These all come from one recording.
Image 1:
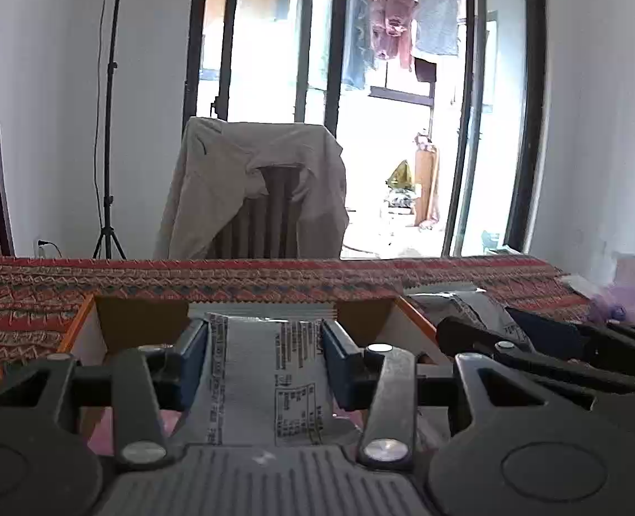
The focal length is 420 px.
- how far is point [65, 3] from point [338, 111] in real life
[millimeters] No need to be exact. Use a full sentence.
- The distance of point [338, 111] from point [65, 3] is about 1457 millimeters.
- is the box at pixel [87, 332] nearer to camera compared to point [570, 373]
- No
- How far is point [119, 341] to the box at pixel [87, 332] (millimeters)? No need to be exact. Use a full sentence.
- In the real scene, point [119, 341] and the box at pixel [87, 332] are separated by 59 millimeters, point to point.
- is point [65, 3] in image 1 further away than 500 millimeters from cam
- Yes
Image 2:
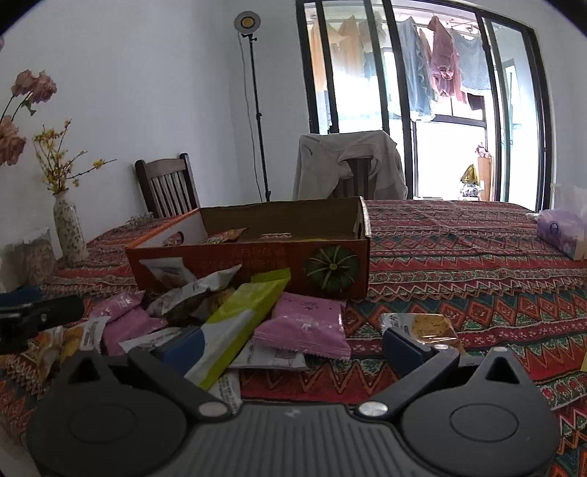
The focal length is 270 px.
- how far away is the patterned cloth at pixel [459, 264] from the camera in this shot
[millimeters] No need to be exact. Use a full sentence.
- The distance between the lens and the patterned cloth at pixel [459, 264] is 336 millimeters.
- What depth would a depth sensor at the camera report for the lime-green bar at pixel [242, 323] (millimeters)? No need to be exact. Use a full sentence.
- The range from the camera to the lime-green bar at pixel [242, 323] is 211 millimeters.
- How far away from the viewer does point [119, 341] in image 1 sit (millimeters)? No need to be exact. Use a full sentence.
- From the look of it, point [119, 341] in image 1 is 386 millimeters from the camera.
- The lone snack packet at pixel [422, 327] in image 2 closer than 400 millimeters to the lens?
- Yes
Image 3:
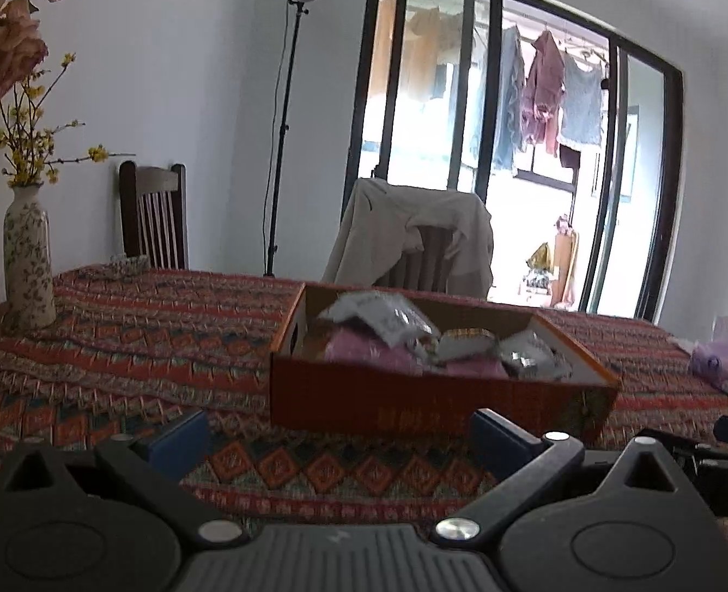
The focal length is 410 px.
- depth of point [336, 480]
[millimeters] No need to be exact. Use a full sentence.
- From the viewpoint of this photo, point [336, 480] is 272 millimeters away.
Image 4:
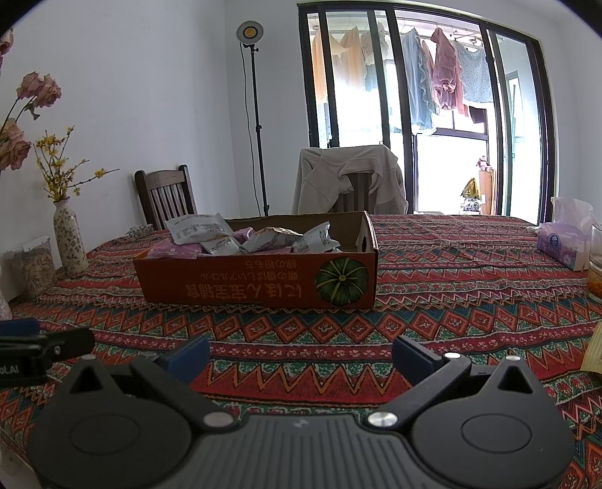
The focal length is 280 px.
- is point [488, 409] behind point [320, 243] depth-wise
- No
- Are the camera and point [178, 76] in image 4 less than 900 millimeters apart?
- No
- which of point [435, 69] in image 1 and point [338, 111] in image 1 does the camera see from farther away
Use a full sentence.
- When point [435, 69] in image 1 and point [338, 111] in image 1 are compared by camera distance, the farther is point [435, 69] in image 1.
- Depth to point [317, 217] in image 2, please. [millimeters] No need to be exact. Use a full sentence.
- Measured from the camera, point [317, 217] in image 2 is 485 millimeters away.
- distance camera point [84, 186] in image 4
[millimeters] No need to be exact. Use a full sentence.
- Looking through the camera, point [84, 186] in image 4 is about 653 millimeters away.
